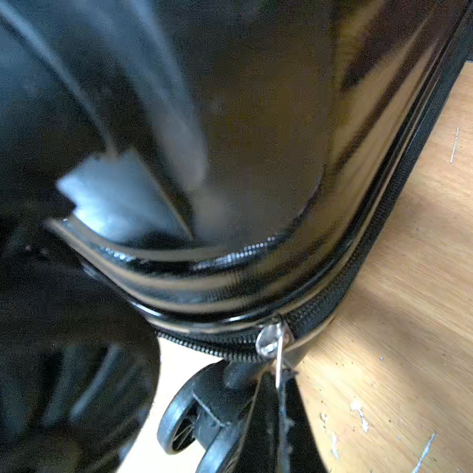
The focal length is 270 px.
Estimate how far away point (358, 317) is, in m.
0.202
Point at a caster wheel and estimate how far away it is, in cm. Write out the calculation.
Pixel: (181, 414)
Opposite edges: (164, 412), (197, 416)
Size in the image = √((197 - 164)² + (416 - 412)²) = 33 px
Actual size ≈ 1.8 cm
Depth = focal length · actual size / size in the image = 270 · 1.8 / 33 = 14.7 cm
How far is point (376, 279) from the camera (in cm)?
21.5
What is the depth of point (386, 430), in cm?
16.5
